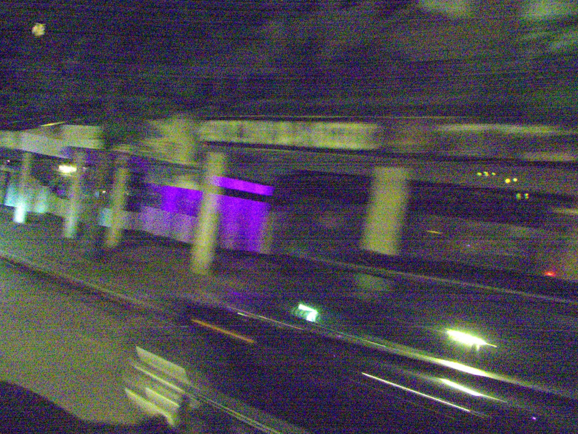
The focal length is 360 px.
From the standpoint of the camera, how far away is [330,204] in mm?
8585

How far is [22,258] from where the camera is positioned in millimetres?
7604

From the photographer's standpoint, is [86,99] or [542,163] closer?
[542,163]

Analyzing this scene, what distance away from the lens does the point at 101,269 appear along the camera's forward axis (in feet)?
24.1

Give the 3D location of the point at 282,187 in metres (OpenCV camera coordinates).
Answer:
(-0.22, -0.94, 11.86)

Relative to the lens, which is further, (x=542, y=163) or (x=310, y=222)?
(x=310, y=222)

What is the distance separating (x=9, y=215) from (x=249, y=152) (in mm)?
14406

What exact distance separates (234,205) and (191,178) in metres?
1.56

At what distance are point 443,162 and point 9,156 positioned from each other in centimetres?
2086

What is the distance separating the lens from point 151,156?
1006 cm

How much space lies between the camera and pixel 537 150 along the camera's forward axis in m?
4.63

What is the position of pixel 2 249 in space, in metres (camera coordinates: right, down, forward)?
(-6.59, 0.72, 8.27)

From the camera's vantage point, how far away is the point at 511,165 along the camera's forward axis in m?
4.81

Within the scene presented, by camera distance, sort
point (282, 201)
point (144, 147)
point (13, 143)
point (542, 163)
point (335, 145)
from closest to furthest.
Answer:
point (542, 163)
point (335, 145)
point (144, 147)
point (282, 201)
point (13, 143)

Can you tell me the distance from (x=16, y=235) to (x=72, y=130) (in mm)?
3339

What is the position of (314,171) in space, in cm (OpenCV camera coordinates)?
(64, -108, 884)

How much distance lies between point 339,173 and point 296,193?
1.28 metres

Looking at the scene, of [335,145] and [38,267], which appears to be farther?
[38,267]

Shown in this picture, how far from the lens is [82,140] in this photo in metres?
10.5

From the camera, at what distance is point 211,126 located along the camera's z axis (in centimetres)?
770

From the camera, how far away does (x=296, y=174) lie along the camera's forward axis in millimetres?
9110

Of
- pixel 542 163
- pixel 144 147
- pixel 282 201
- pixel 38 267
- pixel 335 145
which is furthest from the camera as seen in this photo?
pixel 282 201

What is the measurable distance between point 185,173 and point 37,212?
12.1 metres
